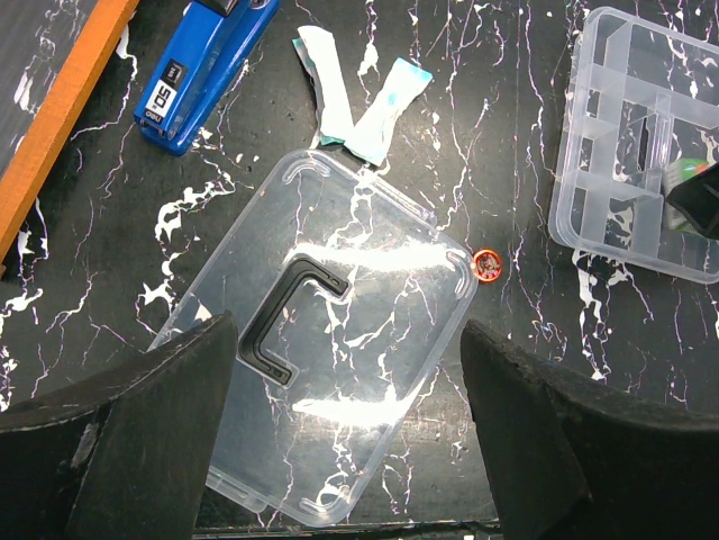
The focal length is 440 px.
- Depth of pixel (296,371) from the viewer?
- About 28.8 cm
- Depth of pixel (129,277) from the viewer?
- About 29.4 cm
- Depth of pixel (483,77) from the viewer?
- About 35.6 cm
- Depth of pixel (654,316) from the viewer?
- About 36.5 cm
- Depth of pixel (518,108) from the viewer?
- About 35.9 cm
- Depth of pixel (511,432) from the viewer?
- About 10.1 cm
